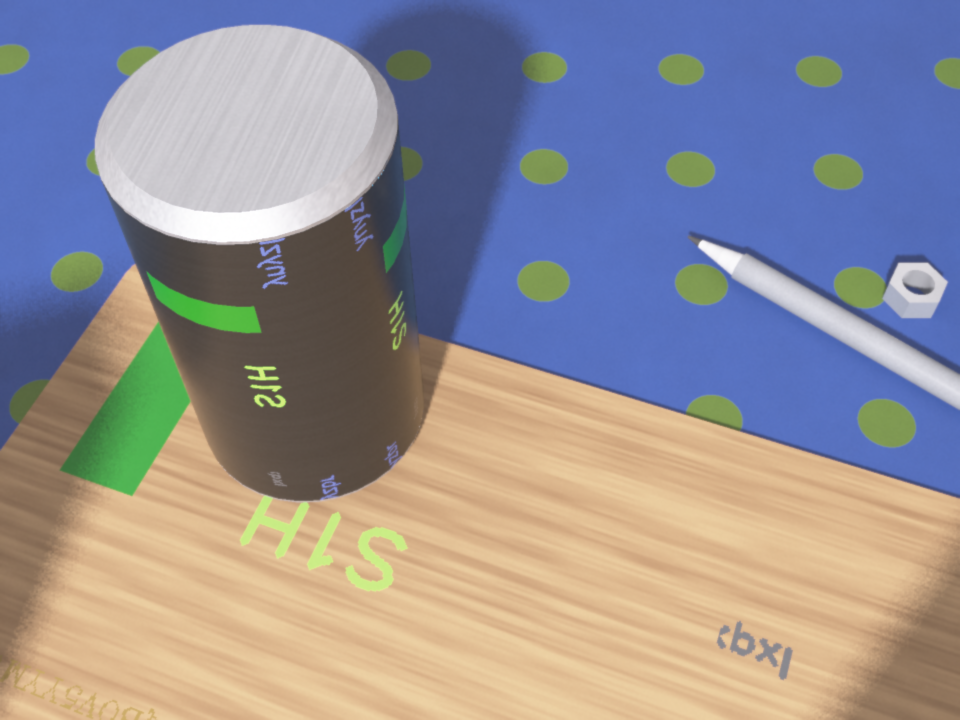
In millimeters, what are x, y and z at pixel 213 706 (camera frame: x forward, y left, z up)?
(300, 69, -90)

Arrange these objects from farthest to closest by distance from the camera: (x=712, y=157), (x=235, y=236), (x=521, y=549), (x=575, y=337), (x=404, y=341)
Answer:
(x=712, y=157)
(x=575, y=337)
(x=521, y=549)
(x=404, y=341)
(x=235, y=236)

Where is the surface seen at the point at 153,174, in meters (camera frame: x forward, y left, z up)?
(0.240, 0.068, 0.039)

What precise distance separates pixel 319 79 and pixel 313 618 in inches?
5.69

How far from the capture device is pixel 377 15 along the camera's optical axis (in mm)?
458

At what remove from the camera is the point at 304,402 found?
0.29m

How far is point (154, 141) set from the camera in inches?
9.66

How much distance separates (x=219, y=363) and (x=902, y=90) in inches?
11.33

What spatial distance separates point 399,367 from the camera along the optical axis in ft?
0.99

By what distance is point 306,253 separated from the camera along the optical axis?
0.796 feet

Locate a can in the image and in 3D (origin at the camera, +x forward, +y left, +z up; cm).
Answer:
[274,251], at (23.9, 4.3, 2.2)

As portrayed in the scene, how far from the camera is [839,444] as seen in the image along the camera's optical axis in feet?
1.13

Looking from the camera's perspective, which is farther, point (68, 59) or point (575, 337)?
point (68, 59)

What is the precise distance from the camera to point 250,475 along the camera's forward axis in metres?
0.32

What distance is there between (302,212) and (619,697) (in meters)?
0.15

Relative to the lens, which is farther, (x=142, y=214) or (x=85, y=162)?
(x=85, y=162)

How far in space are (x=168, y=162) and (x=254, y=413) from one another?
0.07 meters

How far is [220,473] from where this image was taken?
339 millimetres
